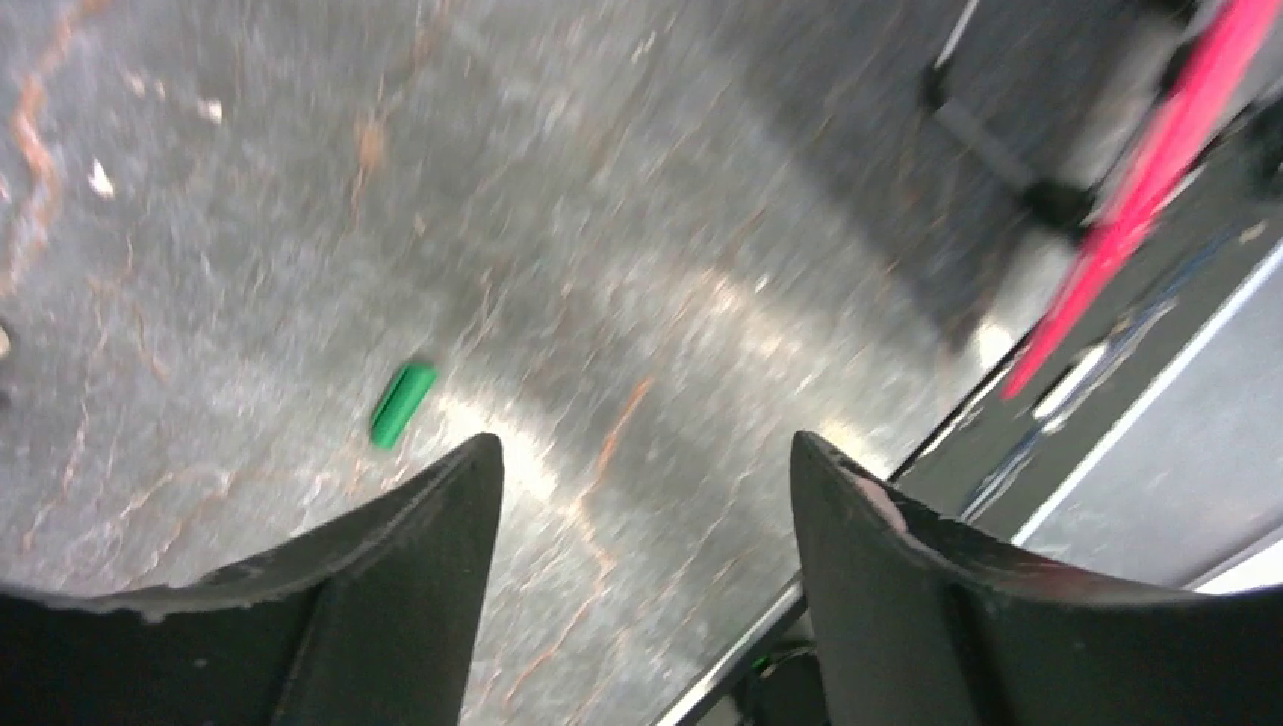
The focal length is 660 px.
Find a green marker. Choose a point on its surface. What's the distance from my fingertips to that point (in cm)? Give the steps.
Where the fingertips would meet: at (643, 447), depth ≈ 14.9 cm
Green marker: at (416, 377), depth ≈ 29.6 cm
Ahead = object depth − fingertip depth = 29.6 − 14.9 = 14.7 cm
Right of the fingertips ≈ -10.4 cm
Down from the fingertips ≈ -1.3 cm
Straight-line distance = √(ahead² + right² + down²) = √(14.7² + (-10.4)² + (-1.3)²) = 18.1 cm
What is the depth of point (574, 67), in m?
0.29
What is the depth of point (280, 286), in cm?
27.2
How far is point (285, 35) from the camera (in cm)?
25.4
